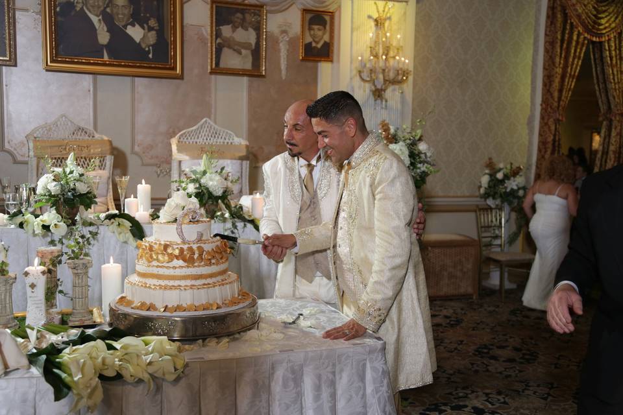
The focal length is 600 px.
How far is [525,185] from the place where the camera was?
816cm

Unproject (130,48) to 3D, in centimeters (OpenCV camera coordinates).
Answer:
(-212, -186, 701)

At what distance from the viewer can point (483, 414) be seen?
4039mm

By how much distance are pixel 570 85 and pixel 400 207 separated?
6.84 metres

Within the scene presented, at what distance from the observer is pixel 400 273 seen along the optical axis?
2.38m

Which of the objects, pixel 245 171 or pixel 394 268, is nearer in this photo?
pixel 394 268

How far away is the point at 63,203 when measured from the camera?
157 inches

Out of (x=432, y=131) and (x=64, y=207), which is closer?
(x=64, y=207)

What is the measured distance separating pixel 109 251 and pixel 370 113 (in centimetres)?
393

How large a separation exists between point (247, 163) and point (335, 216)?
3781 millimetres

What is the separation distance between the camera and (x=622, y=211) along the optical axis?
1.91 meters

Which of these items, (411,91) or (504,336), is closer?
(504,336)

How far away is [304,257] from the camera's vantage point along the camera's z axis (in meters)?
3.33

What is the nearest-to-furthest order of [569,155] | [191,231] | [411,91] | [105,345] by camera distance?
[105,345], [191,231], [411,91], [569,155]

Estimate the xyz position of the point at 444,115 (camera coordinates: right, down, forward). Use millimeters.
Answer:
(1738, -1205, 7805)

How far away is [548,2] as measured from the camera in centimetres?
792

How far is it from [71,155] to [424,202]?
4631mm

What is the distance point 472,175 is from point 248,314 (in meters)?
6.30

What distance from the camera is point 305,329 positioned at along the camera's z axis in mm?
2355

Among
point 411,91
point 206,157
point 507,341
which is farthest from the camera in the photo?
point 411,91

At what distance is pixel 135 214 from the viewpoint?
15.2 ft

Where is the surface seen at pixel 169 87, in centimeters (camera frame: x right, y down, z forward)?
(-173, -146, 727)

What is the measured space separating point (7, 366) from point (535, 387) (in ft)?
12.7
